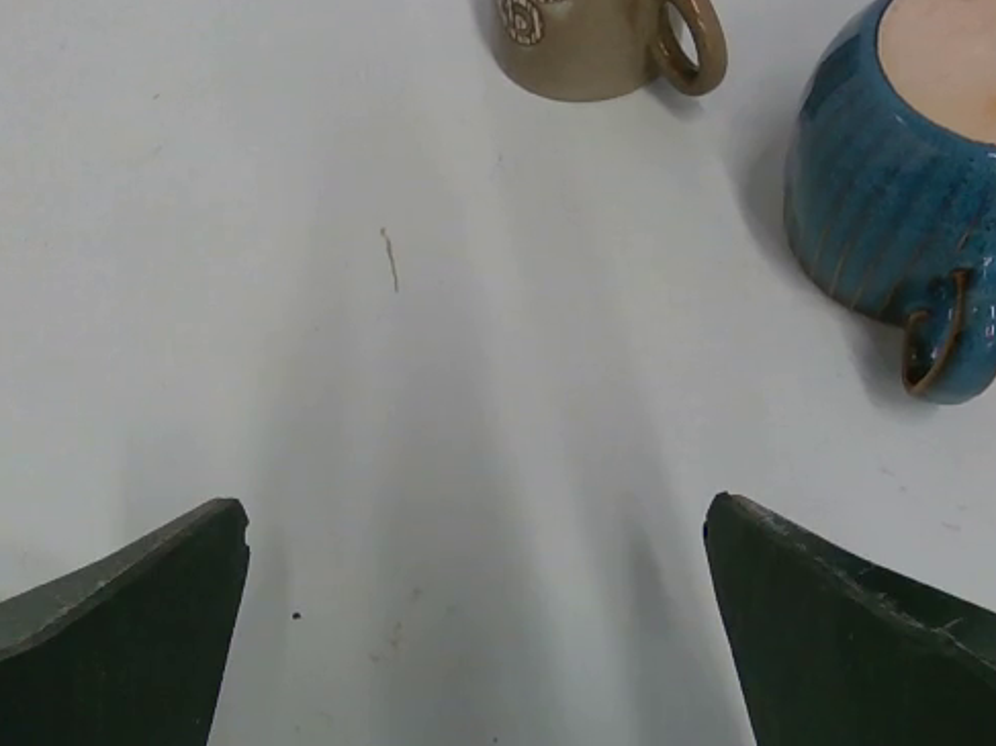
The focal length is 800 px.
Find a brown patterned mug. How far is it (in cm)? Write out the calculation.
Pixel: (594, 13)
Edges: (495, 16), (716, 16)
Size in pixels = 716 - 495 = 221 px
Real size: about 7.2 cm
Distance = focal length * real size / size in pixels = 800 * 7.2 / 221 = 26.1 cm
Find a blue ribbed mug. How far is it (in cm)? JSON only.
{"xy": [952, 146], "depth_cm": 17.5}
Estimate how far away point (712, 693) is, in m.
0.19
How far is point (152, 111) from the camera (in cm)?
29.3
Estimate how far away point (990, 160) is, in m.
0.17
